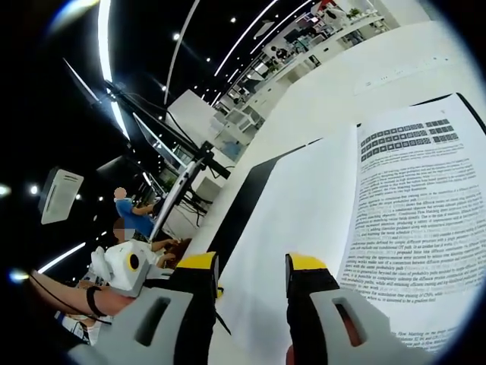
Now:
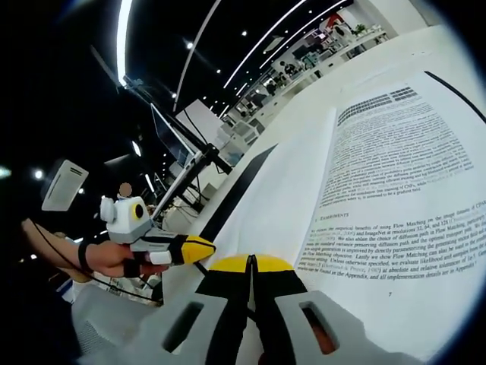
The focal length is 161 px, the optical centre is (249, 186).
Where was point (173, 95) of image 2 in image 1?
[163, 88]
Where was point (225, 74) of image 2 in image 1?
[215, 62]
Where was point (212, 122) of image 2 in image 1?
[204, 113]
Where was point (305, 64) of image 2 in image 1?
[297, 47]
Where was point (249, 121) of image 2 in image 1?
[242, 108]
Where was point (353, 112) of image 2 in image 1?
[383, 146]
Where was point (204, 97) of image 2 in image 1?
[195, 87]
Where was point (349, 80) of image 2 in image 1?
[360, 78]
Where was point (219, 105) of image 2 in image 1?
[210, 93]
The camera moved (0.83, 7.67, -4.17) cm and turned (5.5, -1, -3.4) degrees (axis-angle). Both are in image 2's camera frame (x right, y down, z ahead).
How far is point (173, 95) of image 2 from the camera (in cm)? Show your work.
Same point in image 1: (163, 88)
Lens distortion: too large to triangulate
Estimated depth ≈ 336.5 cm
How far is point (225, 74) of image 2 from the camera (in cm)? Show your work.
Same point in image 1: (215, 62)
Lens distortion: too large to triangulate
Estimated depth ≈ 436.4 cm
